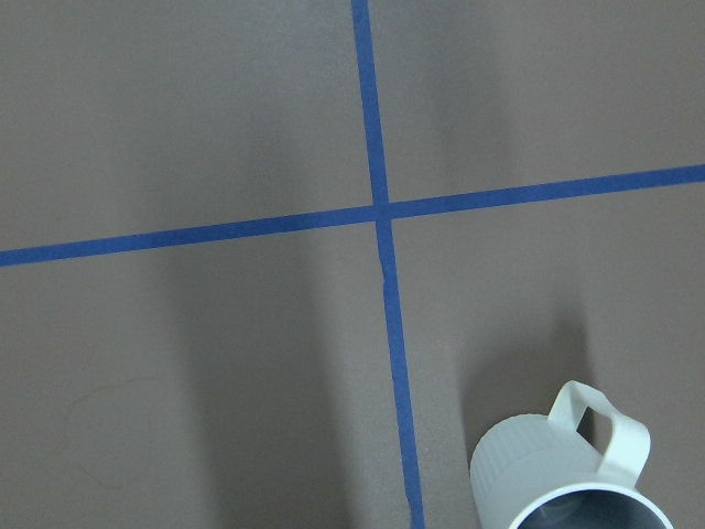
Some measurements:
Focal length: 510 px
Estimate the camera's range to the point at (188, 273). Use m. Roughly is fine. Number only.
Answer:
0.33
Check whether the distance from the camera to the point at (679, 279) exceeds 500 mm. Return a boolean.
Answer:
False
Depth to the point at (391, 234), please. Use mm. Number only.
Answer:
320
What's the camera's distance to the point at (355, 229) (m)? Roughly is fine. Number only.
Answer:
0.32
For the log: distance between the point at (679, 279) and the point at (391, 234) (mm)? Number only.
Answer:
178
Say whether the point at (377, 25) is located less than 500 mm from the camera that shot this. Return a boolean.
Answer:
True
